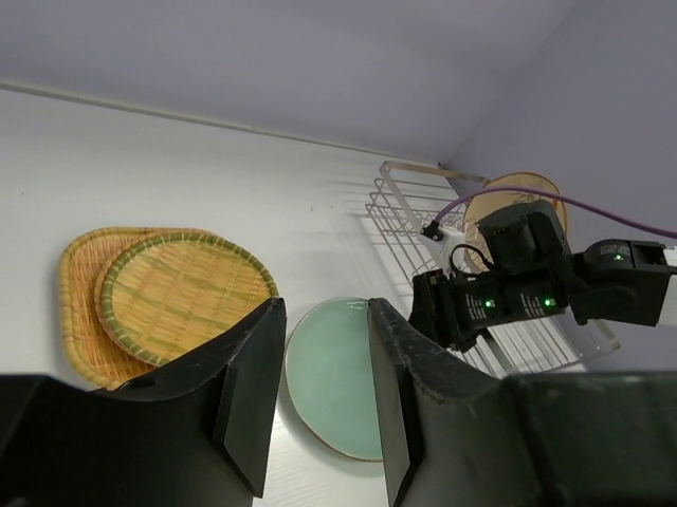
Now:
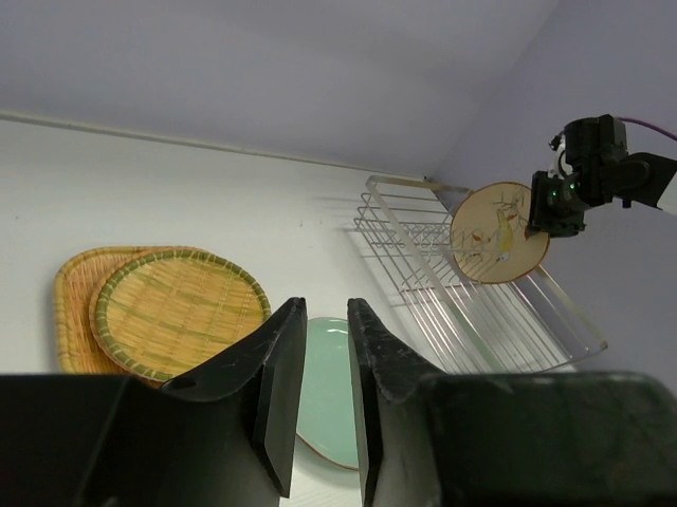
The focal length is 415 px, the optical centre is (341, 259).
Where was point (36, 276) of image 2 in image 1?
[41, 255]
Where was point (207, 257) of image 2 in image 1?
[216, 240]
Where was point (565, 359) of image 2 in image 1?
[575, 357]
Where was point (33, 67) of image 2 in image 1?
[40, 35]
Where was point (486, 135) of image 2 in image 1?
[504, 122]
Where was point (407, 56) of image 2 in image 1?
[428, 36]
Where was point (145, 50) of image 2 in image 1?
[156, 21]
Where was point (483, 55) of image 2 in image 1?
[507, 37]
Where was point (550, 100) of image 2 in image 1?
[575, 88]
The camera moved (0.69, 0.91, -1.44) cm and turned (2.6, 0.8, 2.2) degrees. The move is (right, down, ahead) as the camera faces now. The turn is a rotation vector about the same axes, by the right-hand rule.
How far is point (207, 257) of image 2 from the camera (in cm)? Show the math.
Same point in image 1: (216, 240)
Lens distortion: small
Corrected for the turn = (216, 240) rotated by (-2.6, -0.8, -2.2) degrees = (209, 264)
Shift in y = 264 - 257 = 7 px, too small to triangulate
Estimated depth: about 50.7 cm
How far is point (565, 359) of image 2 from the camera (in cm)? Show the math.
Same point in image 1: (575, 357)
Lens distortion: small
Corrected for the turn = (575, 357) rotated by (-2.6, -0.8, -2.2) degrees = (574, 367)
Shift in x = 574 - 565 = 9 px, too small to triangulate
Estimated depth: about 80.1 cm
